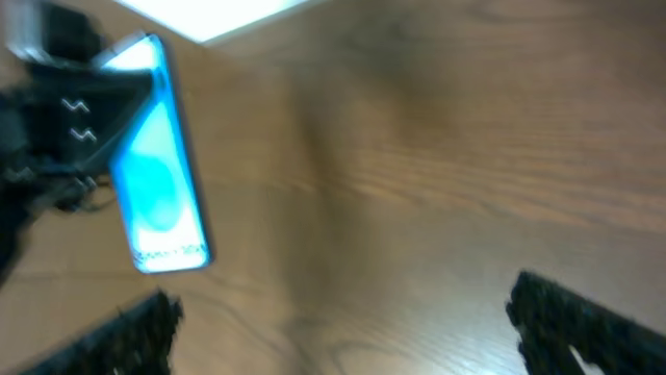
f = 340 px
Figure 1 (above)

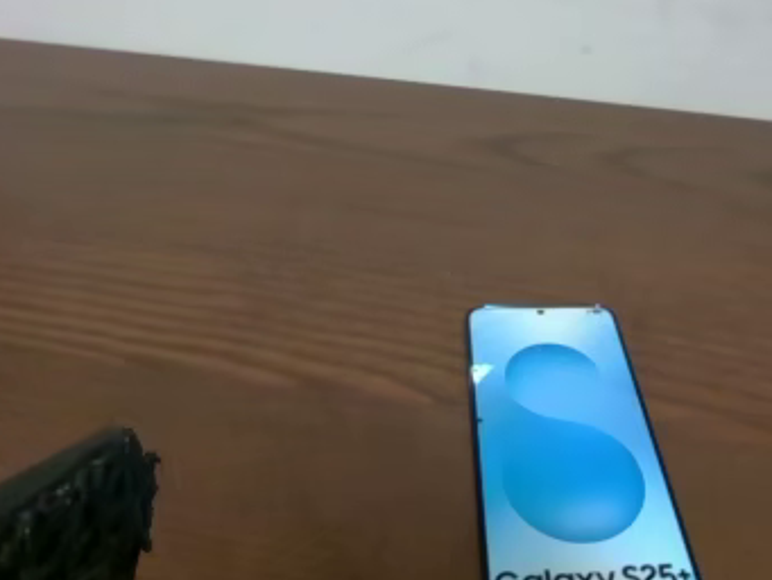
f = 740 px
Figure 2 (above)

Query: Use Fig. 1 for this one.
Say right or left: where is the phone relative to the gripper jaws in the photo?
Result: left
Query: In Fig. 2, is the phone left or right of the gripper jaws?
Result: right
